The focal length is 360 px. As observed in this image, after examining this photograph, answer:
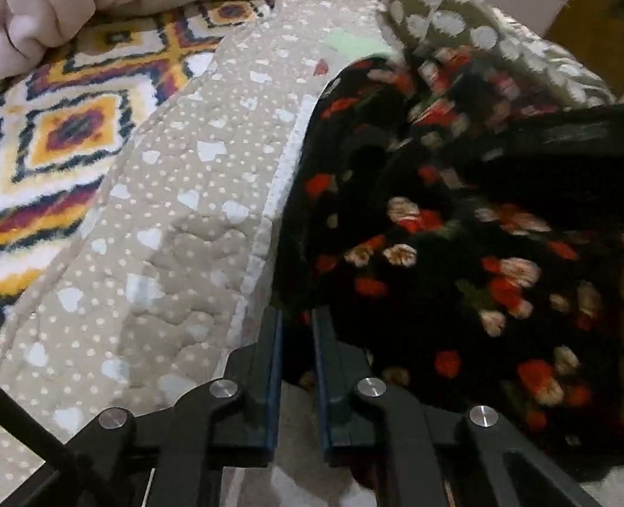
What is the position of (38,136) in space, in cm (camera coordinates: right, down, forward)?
(-17.6, -7.2, 17.3)

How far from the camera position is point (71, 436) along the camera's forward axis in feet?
0.363

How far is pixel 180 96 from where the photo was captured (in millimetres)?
220

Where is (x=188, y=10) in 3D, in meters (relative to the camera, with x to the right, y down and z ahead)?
(-0.133, -0.259, 0.306)

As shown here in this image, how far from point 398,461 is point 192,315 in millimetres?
122

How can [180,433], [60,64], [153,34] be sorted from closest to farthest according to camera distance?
[180,433]
[60,64]
[153,34]

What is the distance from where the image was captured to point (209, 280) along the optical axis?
0.167 meters

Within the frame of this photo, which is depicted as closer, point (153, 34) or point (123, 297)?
point (123, 297)

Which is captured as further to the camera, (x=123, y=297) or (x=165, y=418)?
(x=123, y=297)

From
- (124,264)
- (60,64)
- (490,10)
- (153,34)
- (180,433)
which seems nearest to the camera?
(180,433)

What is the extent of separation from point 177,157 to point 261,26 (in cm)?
21.2

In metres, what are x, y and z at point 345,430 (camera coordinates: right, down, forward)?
(0.007, 0.039, 0.072)

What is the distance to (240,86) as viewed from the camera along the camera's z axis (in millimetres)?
247

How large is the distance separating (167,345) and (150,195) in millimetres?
81

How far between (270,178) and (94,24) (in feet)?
0.841

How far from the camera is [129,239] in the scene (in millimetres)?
162

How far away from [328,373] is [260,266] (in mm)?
100

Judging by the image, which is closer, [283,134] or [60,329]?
[60,329]

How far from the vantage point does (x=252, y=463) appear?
69mm

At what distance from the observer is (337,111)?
179mm

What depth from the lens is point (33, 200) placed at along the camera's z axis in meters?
0.154

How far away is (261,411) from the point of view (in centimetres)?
7.5
